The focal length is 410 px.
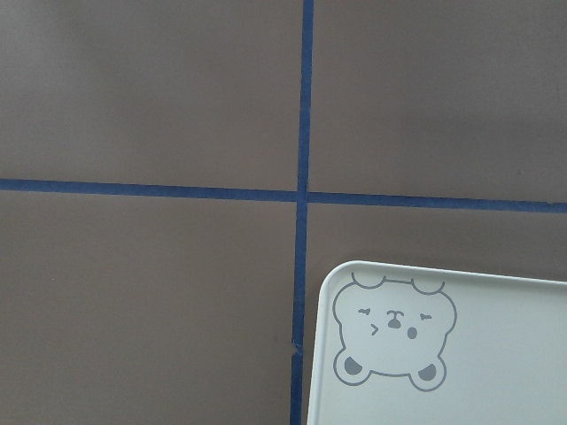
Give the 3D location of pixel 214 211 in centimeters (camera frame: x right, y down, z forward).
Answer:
(-6.2, -0.3, 37.1)

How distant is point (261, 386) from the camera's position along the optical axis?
0.36 m

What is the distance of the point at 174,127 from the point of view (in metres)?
0.38

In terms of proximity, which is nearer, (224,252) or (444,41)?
(224,252)

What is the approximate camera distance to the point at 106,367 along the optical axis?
35.6cm

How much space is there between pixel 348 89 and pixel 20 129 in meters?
0.30

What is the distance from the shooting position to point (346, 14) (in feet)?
1.28

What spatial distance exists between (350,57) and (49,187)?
29.8cm

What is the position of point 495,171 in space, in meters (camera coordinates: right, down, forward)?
(0.200, -0.041, 0.389)

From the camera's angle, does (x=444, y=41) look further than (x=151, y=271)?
Yes

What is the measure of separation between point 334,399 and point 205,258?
16.9 centimetres

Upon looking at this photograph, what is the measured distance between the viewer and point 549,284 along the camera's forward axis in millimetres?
379

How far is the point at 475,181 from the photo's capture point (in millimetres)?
387

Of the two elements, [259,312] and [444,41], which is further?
[444,41]

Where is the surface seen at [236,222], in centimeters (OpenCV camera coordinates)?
(-4.3, 0.7, 37.2)

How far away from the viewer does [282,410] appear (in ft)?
1.19

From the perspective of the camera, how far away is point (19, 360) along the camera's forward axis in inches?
13.88

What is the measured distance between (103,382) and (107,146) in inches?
8.16

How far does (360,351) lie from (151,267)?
0.654 ft

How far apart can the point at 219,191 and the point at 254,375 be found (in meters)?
0.17

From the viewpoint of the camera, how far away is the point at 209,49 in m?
0.38
